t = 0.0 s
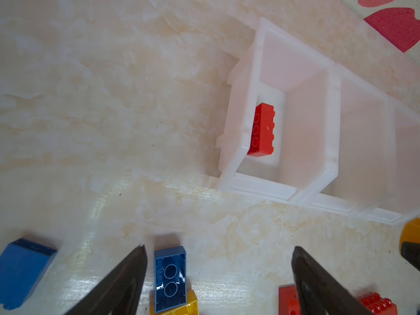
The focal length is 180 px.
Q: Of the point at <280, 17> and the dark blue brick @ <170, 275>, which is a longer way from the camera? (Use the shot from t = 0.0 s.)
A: point at <280, 17>
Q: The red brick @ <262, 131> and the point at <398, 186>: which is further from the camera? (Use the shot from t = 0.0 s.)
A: point at <398, 186>
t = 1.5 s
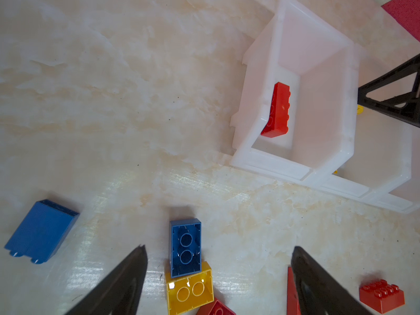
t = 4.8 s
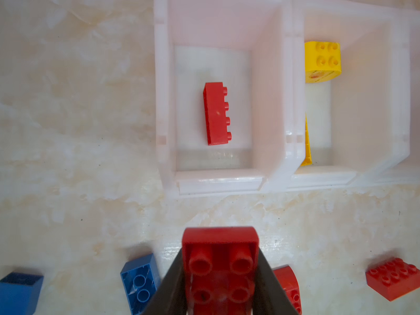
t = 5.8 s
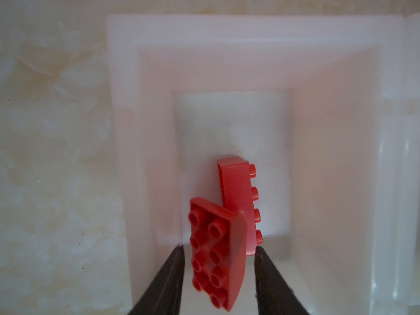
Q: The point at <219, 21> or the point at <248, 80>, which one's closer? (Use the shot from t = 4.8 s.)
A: point at <219, 21>
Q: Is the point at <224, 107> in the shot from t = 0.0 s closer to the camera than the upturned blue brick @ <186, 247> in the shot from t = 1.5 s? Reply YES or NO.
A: NO
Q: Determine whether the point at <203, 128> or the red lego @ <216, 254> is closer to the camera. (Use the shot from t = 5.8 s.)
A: red lego @ <216, 254>
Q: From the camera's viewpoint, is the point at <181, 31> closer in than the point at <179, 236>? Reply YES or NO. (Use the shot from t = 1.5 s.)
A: NO
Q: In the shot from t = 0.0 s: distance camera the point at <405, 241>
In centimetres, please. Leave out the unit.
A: 17.2
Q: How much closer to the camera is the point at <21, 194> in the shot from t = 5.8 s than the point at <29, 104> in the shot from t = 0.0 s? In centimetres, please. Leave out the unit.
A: 2.9
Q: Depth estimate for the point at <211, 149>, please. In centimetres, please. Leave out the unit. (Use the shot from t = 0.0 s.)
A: 23.8
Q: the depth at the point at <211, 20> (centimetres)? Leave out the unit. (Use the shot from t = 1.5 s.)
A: 24.4
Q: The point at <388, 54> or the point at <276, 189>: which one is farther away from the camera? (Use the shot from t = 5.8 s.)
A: point at <276, 189>
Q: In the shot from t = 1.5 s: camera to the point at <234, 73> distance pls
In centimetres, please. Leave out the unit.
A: 24.9
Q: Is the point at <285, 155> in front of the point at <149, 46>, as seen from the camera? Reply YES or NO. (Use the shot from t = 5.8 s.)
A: NO
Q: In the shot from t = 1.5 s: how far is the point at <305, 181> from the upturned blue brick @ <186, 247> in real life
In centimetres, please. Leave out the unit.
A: 16.9
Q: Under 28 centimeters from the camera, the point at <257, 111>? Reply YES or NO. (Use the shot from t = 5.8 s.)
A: YES
